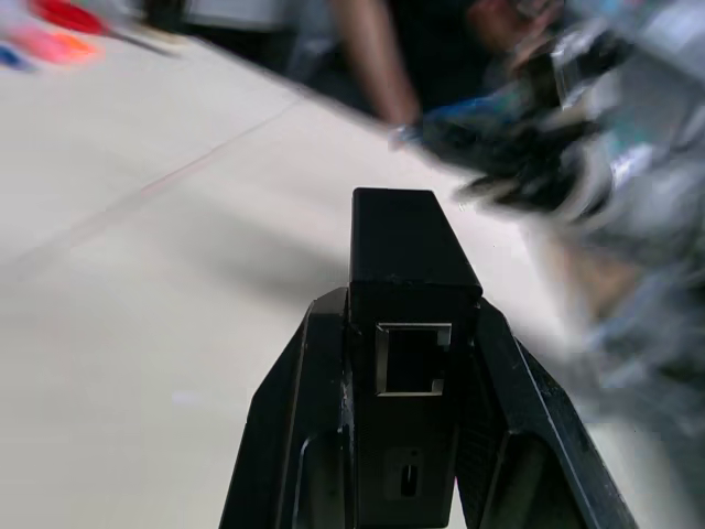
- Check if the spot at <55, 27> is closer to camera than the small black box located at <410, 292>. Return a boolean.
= False
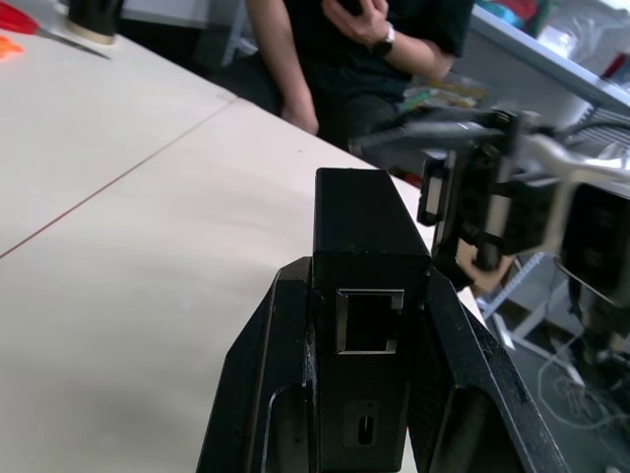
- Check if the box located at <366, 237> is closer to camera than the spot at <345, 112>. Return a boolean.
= True
